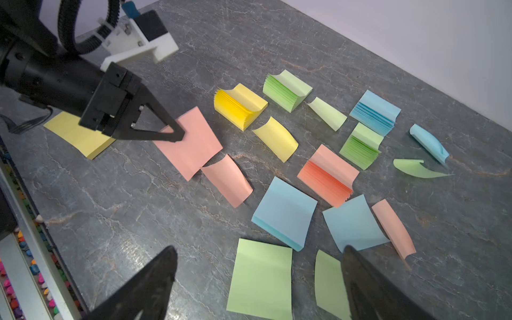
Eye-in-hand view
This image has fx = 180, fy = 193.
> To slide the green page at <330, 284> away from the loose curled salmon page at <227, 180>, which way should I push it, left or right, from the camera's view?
right
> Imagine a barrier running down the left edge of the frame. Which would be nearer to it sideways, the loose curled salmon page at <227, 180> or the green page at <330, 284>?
the loose curled salmon page
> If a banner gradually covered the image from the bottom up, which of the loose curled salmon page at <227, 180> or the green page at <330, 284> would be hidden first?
the green page
